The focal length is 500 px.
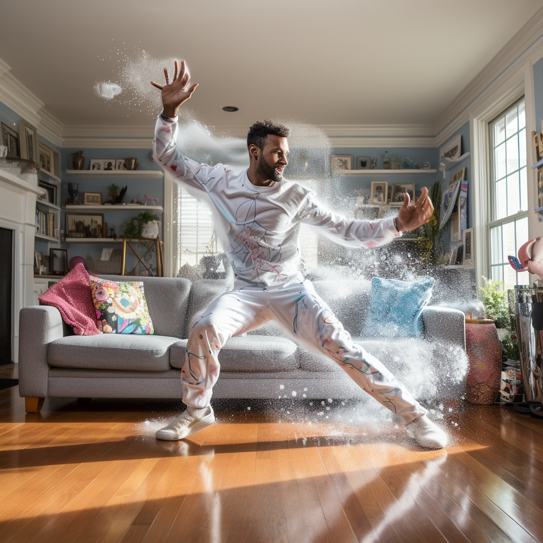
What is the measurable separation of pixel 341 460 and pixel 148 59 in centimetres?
412

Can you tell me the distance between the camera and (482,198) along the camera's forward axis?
5020mm

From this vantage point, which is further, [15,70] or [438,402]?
[15,70]

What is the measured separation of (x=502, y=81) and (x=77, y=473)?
450 centimetres

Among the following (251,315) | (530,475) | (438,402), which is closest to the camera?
(530,475)

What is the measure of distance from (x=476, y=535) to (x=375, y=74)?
14.7 feet

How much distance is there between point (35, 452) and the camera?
1945mm

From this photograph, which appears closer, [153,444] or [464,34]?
[153,444]

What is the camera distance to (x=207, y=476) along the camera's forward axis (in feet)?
5.45

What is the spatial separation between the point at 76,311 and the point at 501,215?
12.9 ft

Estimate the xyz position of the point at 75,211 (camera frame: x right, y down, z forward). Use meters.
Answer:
(-2.52, -0.77, 6.41)

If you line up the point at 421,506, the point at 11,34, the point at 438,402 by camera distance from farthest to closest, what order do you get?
the point at 11,34
the point at 438,402
the point at 421,506

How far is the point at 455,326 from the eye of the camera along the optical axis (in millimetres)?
2799

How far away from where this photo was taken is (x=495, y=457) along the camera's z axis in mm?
1876

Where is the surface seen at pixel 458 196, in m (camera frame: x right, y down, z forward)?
(2.01, -0.80, 5.37)

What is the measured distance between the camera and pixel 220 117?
5.96 metres

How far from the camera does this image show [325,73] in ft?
15.9

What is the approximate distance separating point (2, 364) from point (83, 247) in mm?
2019

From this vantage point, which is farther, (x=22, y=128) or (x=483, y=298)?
(x=22, y=128)

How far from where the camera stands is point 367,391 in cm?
197

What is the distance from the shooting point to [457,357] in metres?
2.77

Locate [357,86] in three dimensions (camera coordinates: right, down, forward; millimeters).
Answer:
(885, -1899, 5129)

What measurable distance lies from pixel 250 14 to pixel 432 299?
3143mm
